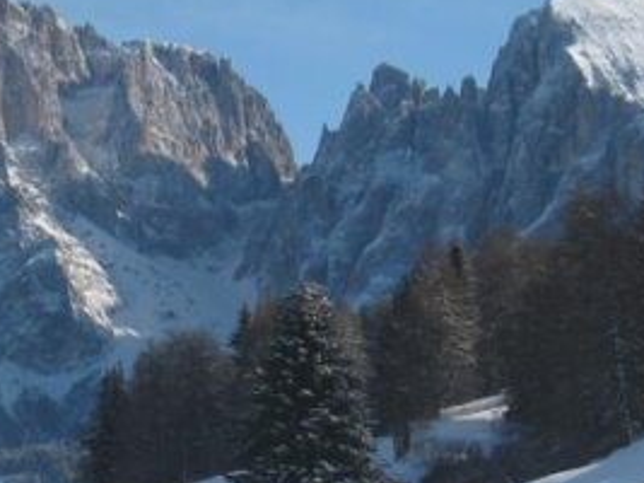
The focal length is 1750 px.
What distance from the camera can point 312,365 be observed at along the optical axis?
5209 centimetres

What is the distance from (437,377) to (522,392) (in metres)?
6.05

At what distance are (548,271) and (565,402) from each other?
7.51 meters

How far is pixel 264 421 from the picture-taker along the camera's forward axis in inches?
2057

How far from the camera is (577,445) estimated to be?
6459 centimetres

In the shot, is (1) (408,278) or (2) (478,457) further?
(1) (408,278)

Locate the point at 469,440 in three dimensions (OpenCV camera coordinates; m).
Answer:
(5.79, 7.86, 69.65)

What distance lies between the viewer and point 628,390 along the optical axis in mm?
61656

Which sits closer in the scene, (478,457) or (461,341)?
(478,457)

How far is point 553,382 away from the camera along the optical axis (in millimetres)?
63052

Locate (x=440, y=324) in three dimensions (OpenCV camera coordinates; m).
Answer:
(4.90, 3.47, 73.49)

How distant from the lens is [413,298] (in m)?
74.6

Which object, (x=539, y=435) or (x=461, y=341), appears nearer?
(x=539, y=435)

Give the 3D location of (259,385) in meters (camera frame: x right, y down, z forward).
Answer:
(-1.88, 4.31, 52.64)

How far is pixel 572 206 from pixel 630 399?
885cm

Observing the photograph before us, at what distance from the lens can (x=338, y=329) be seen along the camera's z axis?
54.4m

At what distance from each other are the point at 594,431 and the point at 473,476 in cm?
524

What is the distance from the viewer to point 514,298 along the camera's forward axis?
249 feet

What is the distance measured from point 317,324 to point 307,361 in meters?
1.14

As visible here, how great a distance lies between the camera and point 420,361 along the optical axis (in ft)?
232

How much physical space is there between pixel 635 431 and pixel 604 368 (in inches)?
150
